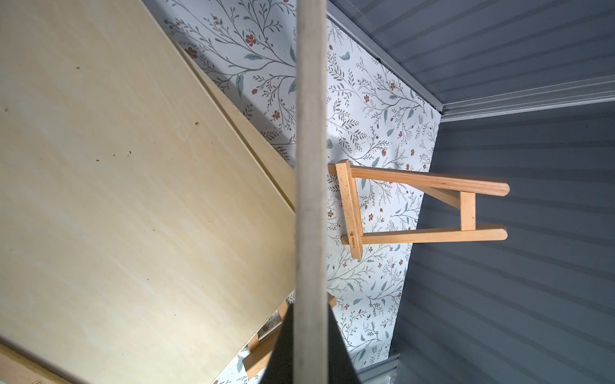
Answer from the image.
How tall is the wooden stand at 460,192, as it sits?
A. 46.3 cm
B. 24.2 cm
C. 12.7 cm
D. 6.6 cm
B
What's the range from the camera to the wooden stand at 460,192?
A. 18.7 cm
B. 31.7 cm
B
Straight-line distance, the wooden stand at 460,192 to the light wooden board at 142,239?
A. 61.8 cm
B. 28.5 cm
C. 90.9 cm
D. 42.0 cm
D
